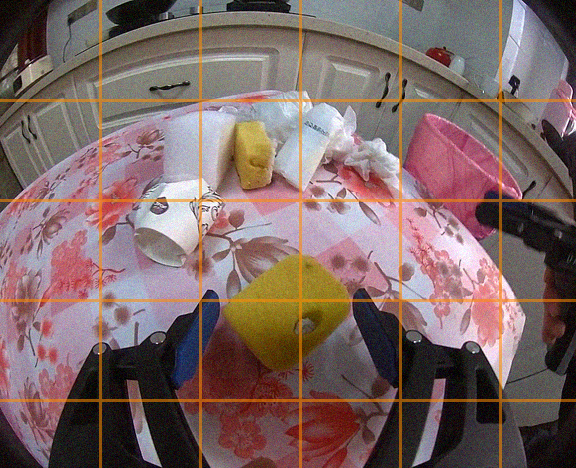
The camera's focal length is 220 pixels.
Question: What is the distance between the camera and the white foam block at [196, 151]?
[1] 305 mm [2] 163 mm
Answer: 2

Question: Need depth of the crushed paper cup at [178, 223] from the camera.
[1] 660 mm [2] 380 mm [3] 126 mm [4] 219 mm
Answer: 3

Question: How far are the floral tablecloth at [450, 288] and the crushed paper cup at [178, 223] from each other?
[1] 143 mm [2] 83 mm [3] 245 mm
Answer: 3

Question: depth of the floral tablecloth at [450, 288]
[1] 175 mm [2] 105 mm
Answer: 1

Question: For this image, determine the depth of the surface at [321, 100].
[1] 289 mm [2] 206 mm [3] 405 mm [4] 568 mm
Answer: 4

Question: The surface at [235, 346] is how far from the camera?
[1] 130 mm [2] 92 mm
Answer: 1

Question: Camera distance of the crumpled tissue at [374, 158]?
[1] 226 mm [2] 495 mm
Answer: 1

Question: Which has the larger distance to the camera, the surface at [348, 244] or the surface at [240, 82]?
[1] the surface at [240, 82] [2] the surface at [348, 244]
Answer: 1

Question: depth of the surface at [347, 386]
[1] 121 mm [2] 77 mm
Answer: 1

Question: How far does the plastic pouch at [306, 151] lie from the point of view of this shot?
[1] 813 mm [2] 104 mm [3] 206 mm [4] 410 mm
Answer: 3

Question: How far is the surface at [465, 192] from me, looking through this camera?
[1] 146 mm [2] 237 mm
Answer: 2

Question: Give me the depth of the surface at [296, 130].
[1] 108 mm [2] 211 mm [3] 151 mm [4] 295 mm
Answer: 2

